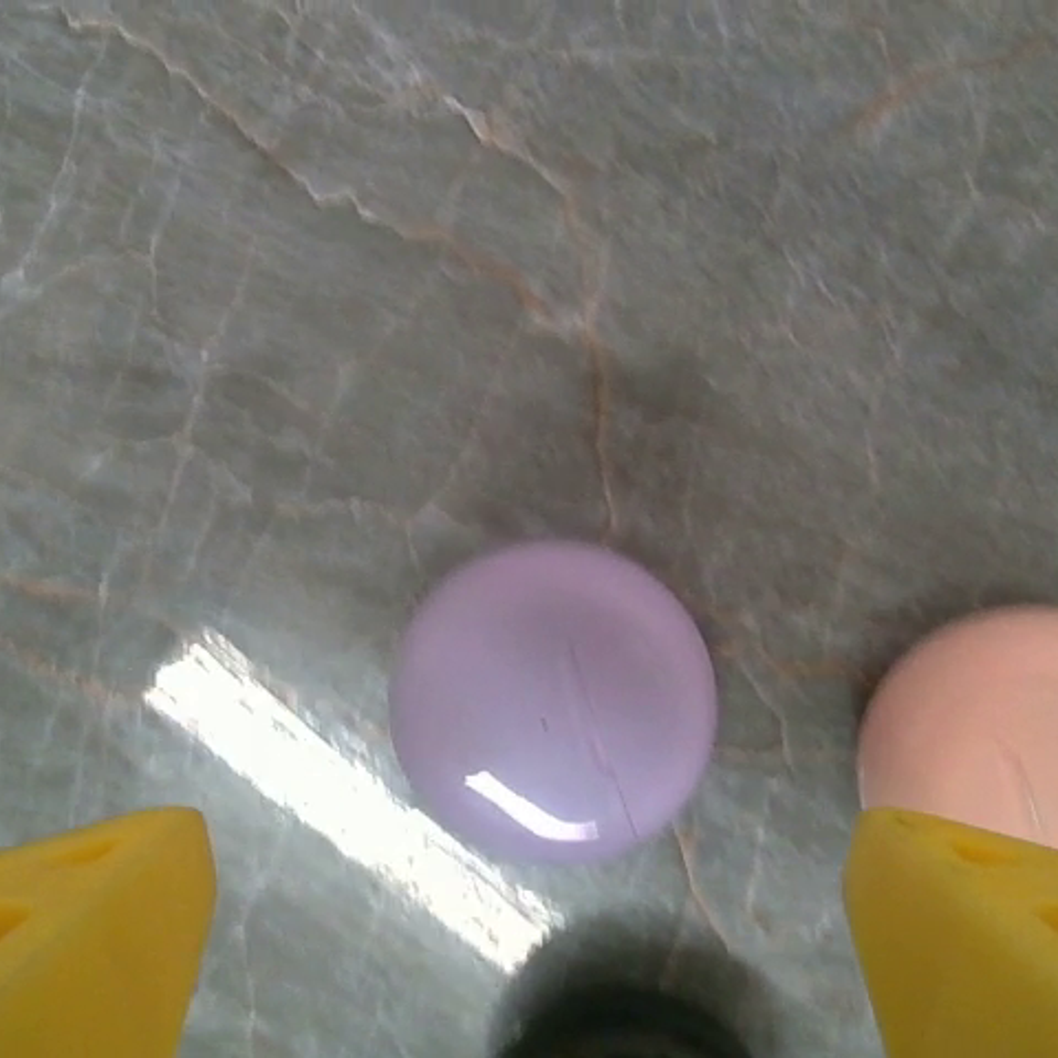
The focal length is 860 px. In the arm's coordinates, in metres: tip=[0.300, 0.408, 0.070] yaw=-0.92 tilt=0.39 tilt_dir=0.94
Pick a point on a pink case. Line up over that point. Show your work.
Pink case: pixel (1037, 741)
Going straight down, the gripper lands at: (551, 752)
Offset right in the image ≈ 0.067 m
Offset up in the image ≈ 0.003 m
Image right, in the arm's axes = (cos(yaw), sin(yaw)) = (cos(-0.92), sin(-0.92)) = (0.606, -0.796)
Image up, in the arm's axes = (-sin(yaw), cos(yaw)) = (0.796, 0.606)
Move = offset right × image right + offset up × image up = 0.067 × (0.606, -0.796) + 0.003 × (0.796, 0.606) = (0.043, -0.052) m
Goal = tip + move = (0.300, 0.408) + (0.043, -0.052) = (0.343, 0.356) m
Distance to move = √(0.043² + (-0.052)²) = 0.067 m
Already lined up (within 0.02 m)? 0.067 ≥ 0.02, so no
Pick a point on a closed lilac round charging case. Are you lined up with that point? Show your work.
Closed lilac round charging case: pixel (554, 702)
Going straight down, the gripper lands at: (551, 752)
Offset right in the image ≈ 0.000 m
Offset up in the image ≈ 0.007 m
Image right, in the arm's axes = (cos(yaw), sin(yaw)) = (cos(-0.92), sin(-0.92)) = (0.606, -0.796)
Image up, in the arm's axes = (-sin(yaw), cos(yaw)) = (0.796, 0.606)
Move = offset right × image right + offset up × image up = 0.000 × (0.606, -0.796) + 0.007 × (0.796, 0.606) = (0.006, 0.004) m
Goal = tip + move = (0.300, 0.408) + (0.006, 0.004) = (0.306, 0.412) m
Distance to move = √(0.006² + 0.004²) = 0.007 m
Lined up (within 0.02 m)? 0.007 < 0.02, so yes
